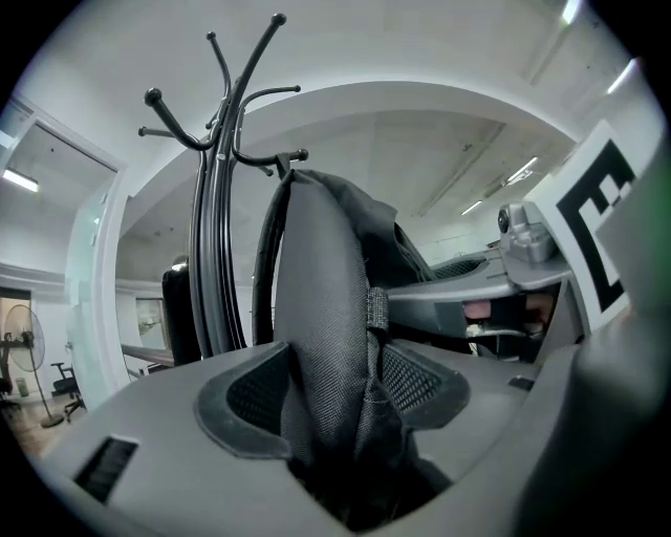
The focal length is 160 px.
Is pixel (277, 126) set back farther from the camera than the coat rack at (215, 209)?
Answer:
yes
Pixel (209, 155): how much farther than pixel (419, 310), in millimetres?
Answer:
Roughly 60 mm.
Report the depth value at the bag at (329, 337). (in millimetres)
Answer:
Roughly 81 mm from the viewpoint.
